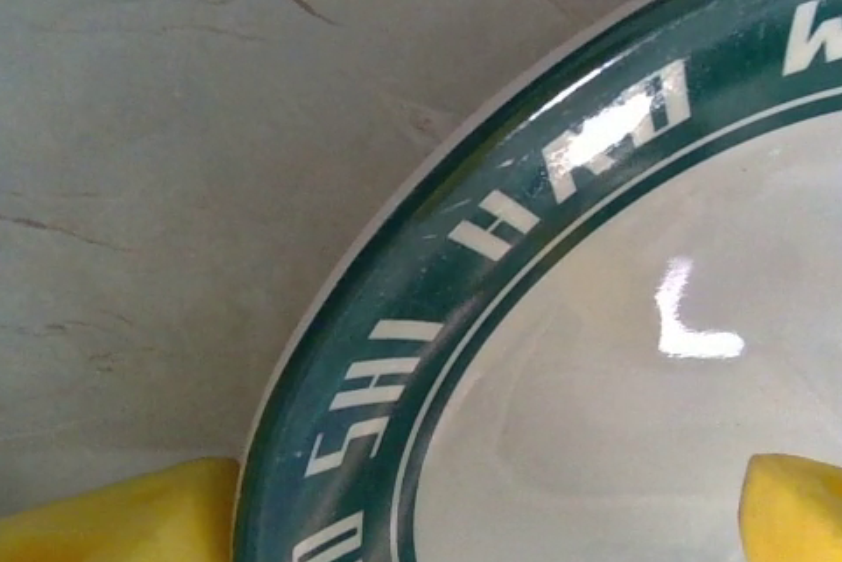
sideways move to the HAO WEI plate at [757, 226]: right: 3.7 cm
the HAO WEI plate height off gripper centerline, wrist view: up: 3.1 cm
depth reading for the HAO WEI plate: 9.6 cm
